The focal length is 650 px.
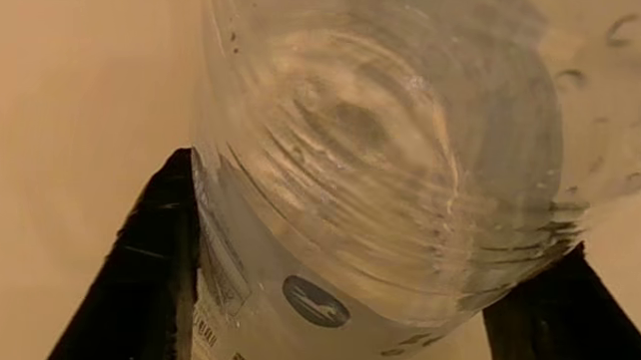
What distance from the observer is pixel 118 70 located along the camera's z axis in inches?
6.53

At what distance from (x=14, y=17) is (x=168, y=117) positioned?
4.9cm

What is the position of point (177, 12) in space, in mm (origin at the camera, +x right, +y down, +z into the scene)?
(-41, -47, 181)

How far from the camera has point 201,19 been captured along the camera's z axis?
18.5 centimetres

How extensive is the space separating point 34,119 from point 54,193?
0.021 metres

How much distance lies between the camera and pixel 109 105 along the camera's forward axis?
16.0 centimetres

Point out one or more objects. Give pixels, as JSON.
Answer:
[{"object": "bottle", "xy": [371, 150]}]

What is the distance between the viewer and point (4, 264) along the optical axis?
0.133 m

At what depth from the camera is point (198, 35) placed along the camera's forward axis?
0.180 metres

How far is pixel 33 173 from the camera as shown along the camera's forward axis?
0.145 meters

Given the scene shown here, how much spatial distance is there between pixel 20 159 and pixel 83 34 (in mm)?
41

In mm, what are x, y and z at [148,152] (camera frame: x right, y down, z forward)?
(-43, -7, 157)

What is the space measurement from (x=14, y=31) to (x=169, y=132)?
49mm

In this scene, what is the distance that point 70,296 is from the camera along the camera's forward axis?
0.438ft

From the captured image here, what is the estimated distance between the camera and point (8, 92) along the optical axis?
6.04 inches
